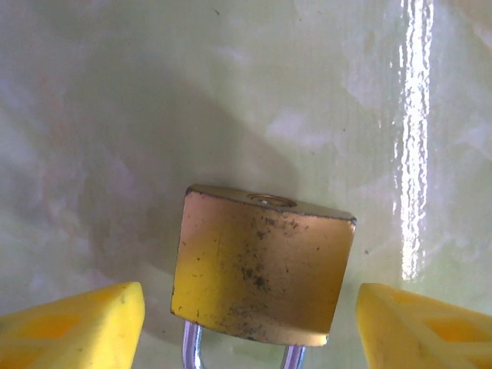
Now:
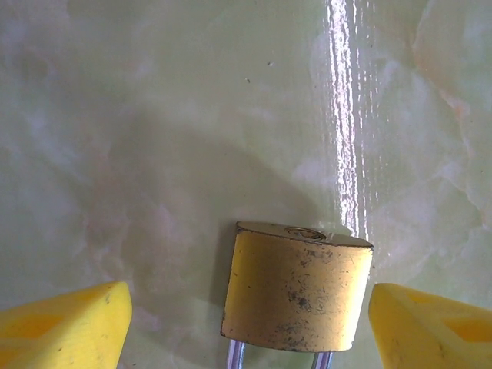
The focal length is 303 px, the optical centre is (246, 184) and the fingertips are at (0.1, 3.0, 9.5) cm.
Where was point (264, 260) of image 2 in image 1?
[215, 228]
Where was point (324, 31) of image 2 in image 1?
out of view
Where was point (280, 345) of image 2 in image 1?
[234, 331]
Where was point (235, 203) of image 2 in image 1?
[199, 161]
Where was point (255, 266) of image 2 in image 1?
[205, 234]
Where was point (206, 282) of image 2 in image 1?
[166, 250]
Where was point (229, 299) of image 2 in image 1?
[178, 271]
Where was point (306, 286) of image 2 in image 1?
[264, 263]
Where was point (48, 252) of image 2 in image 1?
[6, 202]
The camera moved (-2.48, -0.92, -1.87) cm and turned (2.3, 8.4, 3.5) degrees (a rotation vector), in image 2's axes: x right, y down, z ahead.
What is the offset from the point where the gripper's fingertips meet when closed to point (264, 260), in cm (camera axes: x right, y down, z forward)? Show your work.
Match in image 1: (215, 228)
Lens distortion: small
Without the rotation = (215, 228) rotated by (-2.3, -8.4, -3.5) degrees = (172, 245)
Shift in x = 172 - 264 = -92 px
Pixels from centre = 172 - 246 = -74 px
Depth = (focal length · move right - pixels from centre · move ahead) / shift = (303 · (-2.48) - (-74) · (-1.87)) / (-92) = (-751.44 - 138.38) / (-92) = -889.82 / (-92) = 9.7 cm
Right of the camera = (x - centre x) · depth / focal length = (264 - 246) · 9.7 / 303 = 0.6 cm
Down from the camera = (y - centre y) · depth / focal length = (260 - 184) · 9.7 / 303 = 2.4 cm
Offset = (right, down, depth) - fingertips = (0.6, 2.4, 9.7) - (0.1, 3.0, 9.5) = (0.5, -0.6, 0.2) cm
Would the fingertips close on that exact spot? yes
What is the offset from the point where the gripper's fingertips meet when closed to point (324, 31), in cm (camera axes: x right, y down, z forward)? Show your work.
Match in image 1: out of view, so can't triangulate
Depth by eye ≈ 10.5 cm
Right of the camera = (x - centre x) · depth / focal length = (324 - 246) · 10.5 / 303 = 2.7 cm
Down from the camera = (y - centre y) · depth / focal length = (31 - 184) · 10.5 / 303 = -5.3 cm
Offset = (right, down, depth) - fingertips = (2.7, -5.3, 10.5) - (0.1, 3.0, 9.5) = (2.6, -8.3, 1.0) cm
Would the fingertips close on that exact spot? no
